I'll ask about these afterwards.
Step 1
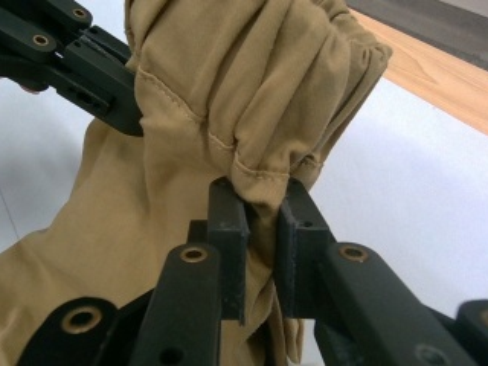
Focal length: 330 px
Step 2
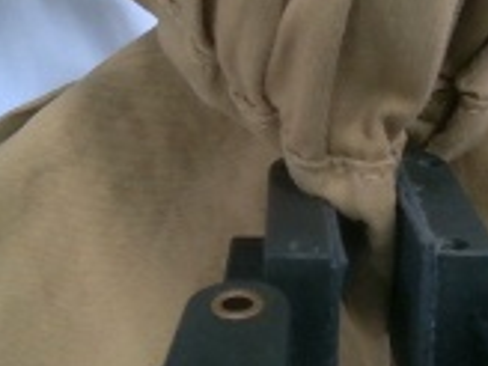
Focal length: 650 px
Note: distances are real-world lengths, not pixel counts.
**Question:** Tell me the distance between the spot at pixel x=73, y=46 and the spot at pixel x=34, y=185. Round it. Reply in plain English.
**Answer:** They're about 7 centimetres apart.

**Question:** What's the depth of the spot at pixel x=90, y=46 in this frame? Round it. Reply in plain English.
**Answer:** 23 centimetres.

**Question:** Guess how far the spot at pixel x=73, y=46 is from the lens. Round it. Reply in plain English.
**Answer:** Estimated at 23 centimetres.

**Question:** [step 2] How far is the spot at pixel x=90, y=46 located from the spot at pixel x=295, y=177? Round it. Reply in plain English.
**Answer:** That's roughly 16 centimetres.

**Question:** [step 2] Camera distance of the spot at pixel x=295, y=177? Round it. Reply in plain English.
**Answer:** Roughly 9 centimetres from the viewpoint.

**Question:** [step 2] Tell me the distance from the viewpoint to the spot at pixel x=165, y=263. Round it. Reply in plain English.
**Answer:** Approximately 18 centimetres.

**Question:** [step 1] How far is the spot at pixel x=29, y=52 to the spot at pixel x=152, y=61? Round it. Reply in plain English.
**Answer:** Roughly 5 centimetres.

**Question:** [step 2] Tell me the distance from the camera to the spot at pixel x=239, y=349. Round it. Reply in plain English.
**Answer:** About 6 centimetres.

